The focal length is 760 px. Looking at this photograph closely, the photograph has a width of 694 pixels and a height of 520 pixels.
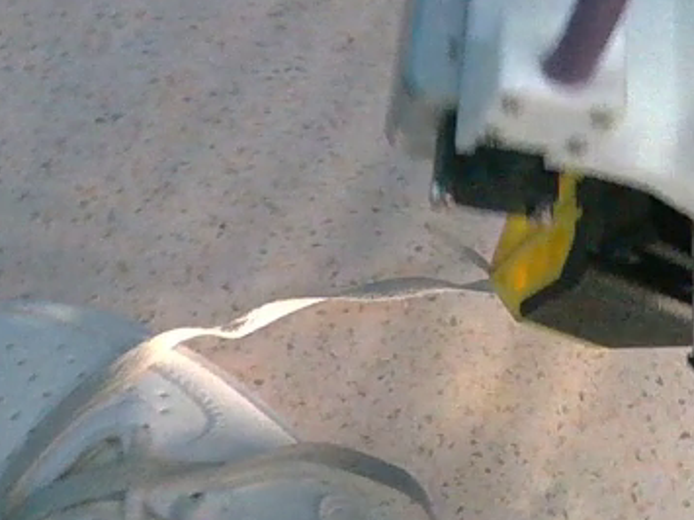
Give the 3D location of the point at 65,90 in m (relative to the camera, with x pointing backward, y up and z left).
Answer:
(-0.330, 0.074, 0.124)

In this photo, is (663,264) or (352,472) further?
(352,472)

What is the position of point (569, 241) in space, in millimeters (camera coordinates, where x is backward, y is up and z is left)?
(-199, 5, -57)

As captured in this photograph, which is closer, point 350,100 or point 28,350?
point 28,350

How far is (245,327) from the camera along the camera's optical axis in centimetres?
30.1

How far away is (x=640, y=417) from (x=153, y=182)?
22.2 centimetres

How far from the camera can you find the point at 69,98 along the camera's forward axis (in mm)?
329

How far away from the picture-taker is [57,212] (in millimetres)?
308

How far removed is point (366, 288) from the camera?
0.315 metres

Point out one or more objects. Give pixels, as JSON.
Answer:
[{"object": "lace", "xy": [303, 303]}]

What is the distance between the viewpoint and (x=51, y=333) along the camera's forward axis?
0.786ft

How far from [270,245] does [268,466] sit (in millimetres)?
115

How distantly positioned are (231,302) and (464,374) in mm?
98

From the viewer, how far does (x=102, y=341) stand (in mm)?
247

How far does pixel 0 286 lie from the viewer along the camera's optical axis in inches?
11.53

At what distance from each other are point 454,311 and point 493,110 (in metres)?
0.190

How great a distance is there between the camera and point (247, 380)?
0.961 feet

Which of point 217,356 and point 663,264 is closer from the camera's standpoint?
point 663,264
